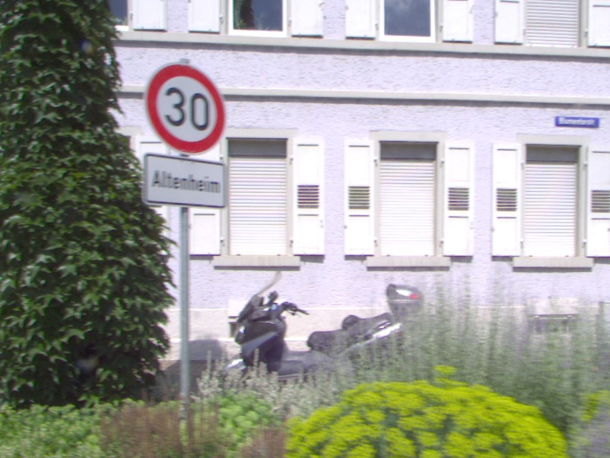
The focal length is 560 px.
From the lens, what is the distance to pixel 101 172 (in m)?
4.65

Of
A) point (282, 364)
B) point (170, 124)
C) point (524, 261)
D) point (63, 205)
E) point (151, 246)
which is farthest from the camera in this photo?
point (524, 261)

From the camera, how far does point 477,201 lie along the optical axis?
9.43 meters

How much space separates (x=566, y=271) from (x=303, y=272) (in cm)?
460

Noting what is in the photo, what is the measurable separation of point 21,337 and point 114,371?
2.18 feet

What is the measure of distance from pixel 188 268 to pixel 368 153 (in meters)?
3.50

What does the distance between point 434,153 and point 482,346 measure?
6.51 metres

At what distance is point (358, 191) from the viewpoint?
9.50m

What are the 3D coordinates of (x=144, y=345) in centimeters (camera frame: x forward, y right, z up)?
(494, -137, -97)

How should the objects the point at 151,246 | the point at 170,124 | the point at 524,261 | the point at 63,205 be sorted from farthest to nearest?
the point at 524,261 > the point at 151,246 > the point at 63,205 > the point at 170,124

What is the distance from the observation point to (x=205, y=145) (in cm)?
405

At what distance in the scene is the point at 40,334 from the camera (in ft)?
14.0

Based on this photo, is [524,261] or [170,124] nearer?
[170,124]

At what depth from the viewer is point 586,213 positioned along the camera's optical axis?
30.7 ft

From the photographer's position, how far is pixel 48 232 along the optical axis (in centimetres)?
433

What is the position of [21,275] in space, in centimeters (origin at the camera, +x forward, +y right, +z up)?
(430, -203, -34)

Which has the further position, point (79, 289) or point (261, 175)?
point (261, 175)

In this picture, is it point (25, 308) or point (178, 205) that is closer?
point (178, 205)

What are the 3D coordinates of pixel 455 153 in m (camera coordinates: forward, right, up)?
(9.47, 2.58, 1.23)

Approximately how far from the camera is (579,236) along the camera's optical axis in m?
9.48

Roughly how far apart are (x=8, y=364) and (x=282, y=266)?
5.56 meters

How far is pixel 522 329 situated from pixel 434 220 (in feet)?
20.6

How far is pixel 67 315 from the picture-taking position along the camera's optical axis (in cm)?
435
